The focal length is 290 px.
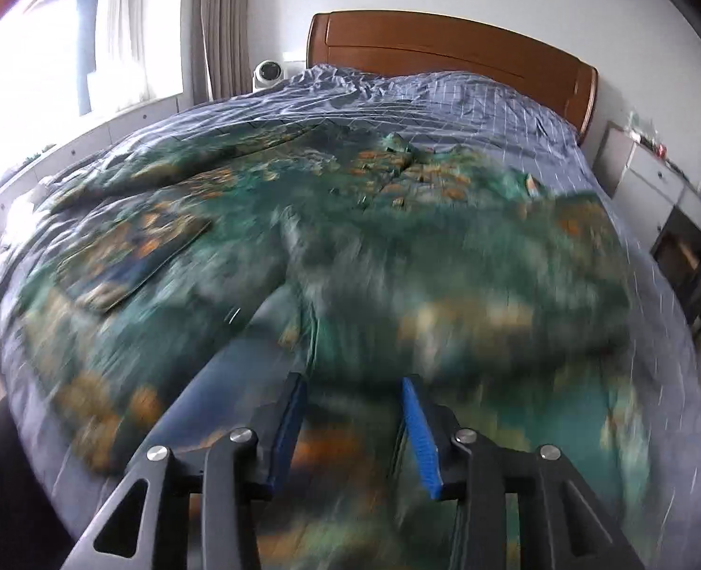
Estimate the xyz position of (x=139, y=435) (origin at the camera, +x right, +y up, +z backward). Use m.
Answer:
(-0.096, -0.066, -0.092)

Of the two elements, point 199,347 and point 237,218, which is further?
point 237,218

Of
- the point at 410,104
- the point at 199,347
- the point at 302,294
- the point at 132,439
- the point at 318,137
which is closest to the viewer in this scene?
the point at 132,439

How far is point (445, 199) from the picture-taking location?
0.289 m

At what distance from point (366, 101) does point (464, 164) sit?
2.701 feet

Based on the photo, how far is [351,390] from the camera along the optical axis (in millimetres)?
120

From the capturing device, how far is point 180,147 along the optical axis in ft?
1.298

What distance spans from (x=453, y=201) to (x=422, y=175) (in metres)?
0.078

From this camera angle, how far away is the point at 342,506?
8.3cm

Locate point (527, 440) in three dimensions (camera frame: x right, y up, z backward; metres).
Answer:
(0.084, -0.072, -0.104)

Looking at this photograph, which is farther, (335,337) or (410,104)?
(410,104)

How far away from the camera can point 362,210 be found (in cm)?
26.2

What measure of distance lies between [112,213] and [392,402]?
39.1 cm

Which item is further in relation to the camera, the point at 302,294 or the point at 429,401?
the point at 302,294

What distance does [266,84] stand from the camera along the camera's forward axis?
5.717 ft

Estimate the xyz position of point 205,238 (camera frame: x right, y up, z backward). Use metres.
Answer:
(-0.112, 0.037, -0.202)

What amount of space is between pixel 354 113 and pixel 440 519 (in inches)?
33.63

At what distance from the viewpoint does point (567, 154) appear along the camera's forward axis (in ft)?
2.596

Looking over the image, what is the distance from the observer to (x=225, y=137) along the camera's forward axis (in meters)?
0.422

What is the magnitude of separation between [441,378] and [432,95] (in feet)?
4.550

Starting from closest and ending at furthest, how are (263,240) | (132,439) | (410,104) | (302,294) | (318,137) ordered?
1. (132,439)
2. (302,294)
3. (263,240)
4. (318,137)
5. (410,104)

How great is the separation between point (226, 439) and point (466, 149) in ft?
1.684

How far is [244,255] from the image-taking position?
18.7 cm
